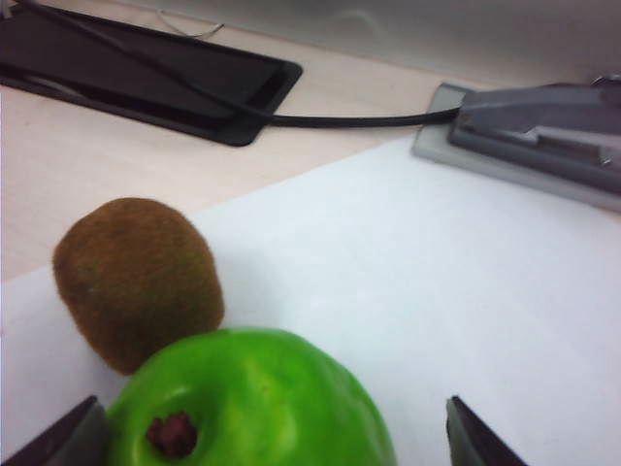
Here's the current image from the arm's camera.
Which one's further back, the surface at (398, 260) or the surface at (282, 442)?
That's the surface at (398, 260).
Say the depth of the surface at (387, 55).
Close to 362 millimetres.
Which has the larger depth value, the surface at (53, 186) or the surface at (357, 52)?
The surface at (357, 52) is the farther one.
From where this photo was taken, how far away is the surface at (354, 108)?
The surface at (354, 108) sits about 306 millimetres away.
What is the depth value of the surface at (48, 283)?
I'd say 198 millimetres.
Any idea how far the surface at (357, 52) is from the surface at (282, 442)?
I'd say 333 millimetres.
